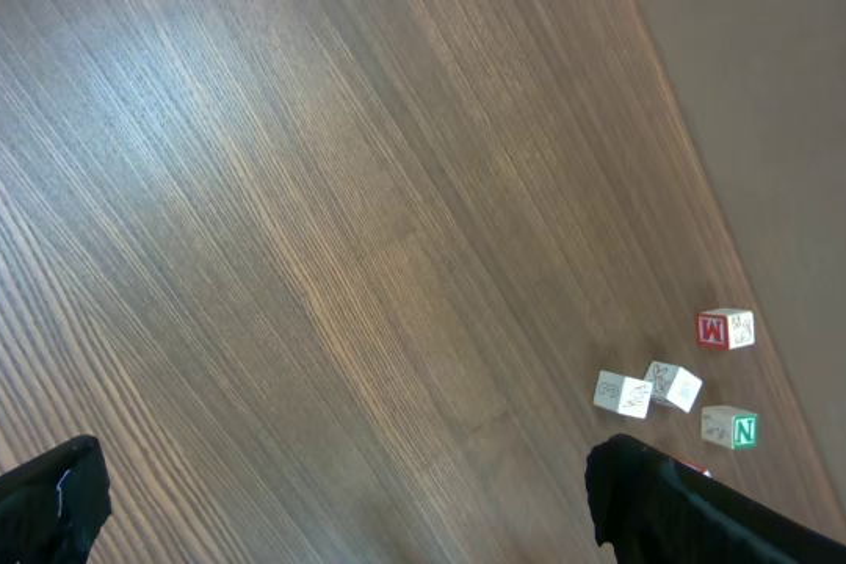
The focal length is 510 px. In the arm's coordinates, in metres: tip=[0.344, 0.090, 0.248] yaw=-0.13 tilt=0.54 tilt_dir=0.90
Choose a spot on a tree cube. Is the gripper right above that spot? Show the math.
Tree cube: pixel (622, 397)
Spot straight below the gripper: (241, 329)
Error right in the picture ≈ 0.299 m
Error up in the picture ≈ -0.057 m
Picture right, in the arm's axes = (cos(yaw), sin(yaw)) = (cos(-0.13), sin(-0.13)) = (0.992, -0.130)
Picture up, in the arm's axes = (-sin(yaw), cos(yaw)) = (0.130, 0.992)
Move = error right × picture right + error up × picture up = 0.299 × (0.992, -0.130) + (-0.057) × (0.130, 0.992) = (0.289, -0.095) m
Goal = tip + move = (0.344, 0.090) + (0.289, -0.095) = (0.633, -0.005) m
Distance to move = √(0.289² + (-0.095)²) = 0.304 m
Lined up (within 0.02 m)? 0.304 ≥ 0.02, so no
